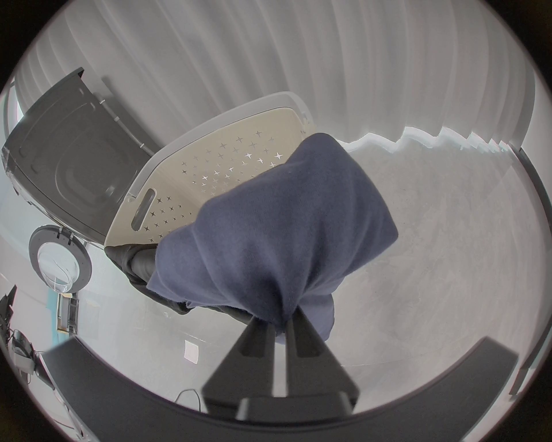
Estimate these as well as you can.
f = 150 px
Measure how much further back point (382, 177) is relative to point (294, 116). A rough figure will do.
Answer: Approx. 265 mm.
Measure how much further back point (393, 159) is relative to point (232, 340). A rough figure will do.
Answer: Approx. 127 mm.
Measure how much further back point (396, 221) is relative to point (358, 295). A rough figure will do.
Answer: Approx. 53 mm.
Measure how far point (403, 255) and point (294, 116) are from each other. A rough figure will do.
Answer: Approx. 427 mm.
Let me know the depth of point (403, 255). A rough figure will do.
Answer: Approx. 325 mm.
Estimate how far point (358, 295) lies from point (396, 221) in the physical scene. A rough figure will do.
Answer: Approx. 248 mm.
